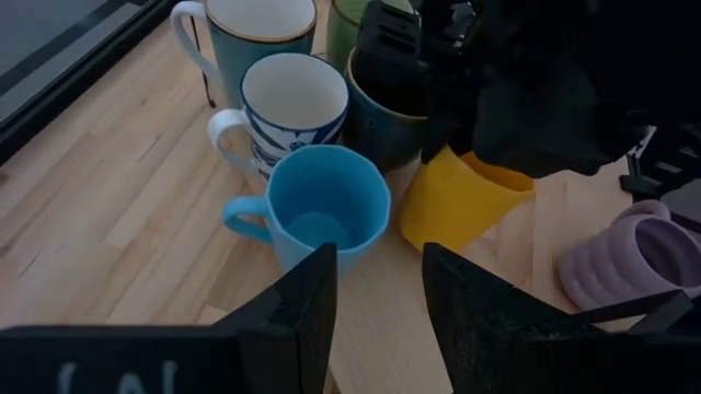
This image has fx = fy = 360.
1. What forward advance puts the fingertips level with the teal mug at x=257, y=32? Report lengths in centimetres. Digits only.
20.8
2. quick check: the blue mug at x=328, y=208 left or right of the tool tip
left
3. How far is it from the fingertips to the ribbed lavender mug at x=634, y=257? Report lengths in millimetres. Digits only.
332
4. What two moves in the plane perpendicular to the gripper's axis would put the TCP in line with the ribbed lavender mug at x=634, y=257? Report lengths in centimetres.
right: 25.0, down: 10.5
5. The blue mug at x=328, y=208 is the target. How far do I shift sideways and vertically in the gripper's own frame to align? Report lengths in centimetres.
left: 3.4, down: 6.2
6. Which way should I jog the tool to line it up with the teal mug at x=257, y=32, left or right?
left
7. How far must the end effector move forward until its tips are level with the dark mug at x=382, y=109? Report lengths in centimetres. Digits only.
18.2
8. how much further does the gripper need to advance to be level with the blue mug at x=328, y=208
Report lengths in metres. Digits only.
0.206
